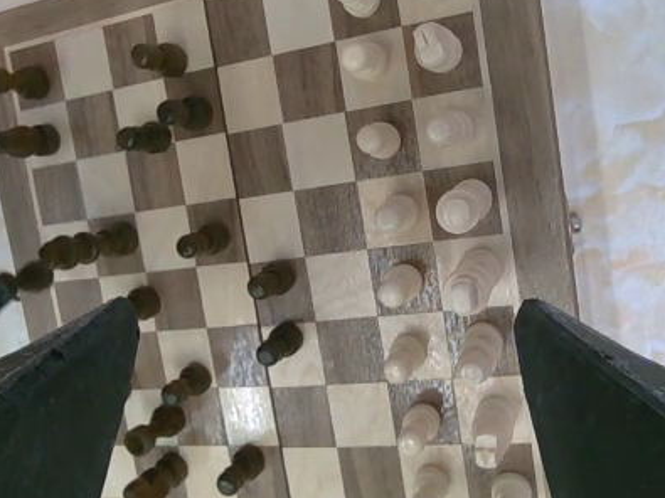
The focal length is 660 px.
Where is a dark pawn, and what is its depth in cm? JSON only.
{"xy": [248, 463], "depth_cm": 31.7}
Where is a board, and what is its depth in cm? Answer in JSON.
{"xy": [278, 169], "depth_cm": 30.2}
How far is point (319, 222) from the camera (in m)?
0.299
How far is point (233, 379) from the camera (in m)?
0.324
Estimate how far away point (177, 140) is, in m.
0.316
